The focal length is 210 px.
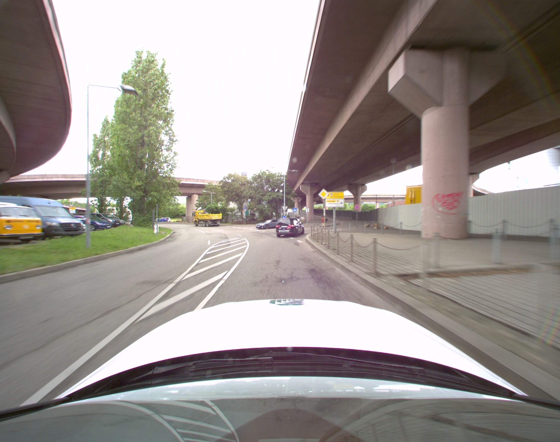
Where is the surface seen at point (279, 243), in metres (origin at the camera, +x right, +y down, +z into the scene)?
(-0.32, 1.55, 13.59)

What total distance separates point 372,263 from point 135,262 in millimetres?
9003

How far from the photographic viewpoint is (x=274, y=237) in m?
18.2

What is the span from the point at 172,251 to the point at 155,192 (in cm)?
2615

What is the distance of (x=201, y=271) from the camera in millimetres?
6673

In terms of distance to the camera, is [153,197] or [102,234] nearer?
[102,234]

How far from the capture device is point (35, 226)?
10.8 meters

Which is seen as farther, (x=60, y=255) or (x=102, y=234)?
(x=102, y=234)

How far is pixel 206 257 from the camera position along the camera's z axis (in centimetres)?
933

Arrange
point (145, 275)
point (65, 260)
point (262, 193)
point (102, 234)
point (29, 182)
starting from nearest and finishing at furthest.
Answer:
point (145, 275), point (65, 260), point (102, 234), point (262, 193), point (29, 182)

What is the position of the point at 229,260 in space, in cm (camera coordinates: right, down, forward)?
(-220, 161, 846)

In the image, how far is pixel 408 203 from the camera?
72.5 feet

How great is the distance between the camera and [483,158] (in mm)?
33556

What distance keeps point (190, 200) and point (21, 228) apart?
6295 cm

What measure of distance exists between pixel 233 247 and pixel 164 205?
85.7ft

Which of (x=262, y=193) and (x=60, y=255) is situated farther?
(x=262, y=193)

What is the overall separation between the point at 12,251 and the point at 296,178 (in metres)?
59.1

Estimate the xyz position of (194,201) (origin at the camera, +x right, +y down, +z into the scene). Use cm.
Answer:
(-2811, -562, 6566)

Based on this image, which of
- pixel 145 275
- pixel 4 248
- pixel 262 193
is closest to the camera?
pixel 145 275

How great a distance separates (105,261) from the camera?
8823 millimetres

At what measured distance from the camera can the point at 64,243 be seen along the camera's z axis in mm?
10301

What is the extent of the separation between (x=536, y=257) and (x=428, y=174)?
6406mm

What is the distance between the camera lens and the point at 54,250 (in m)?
9.15
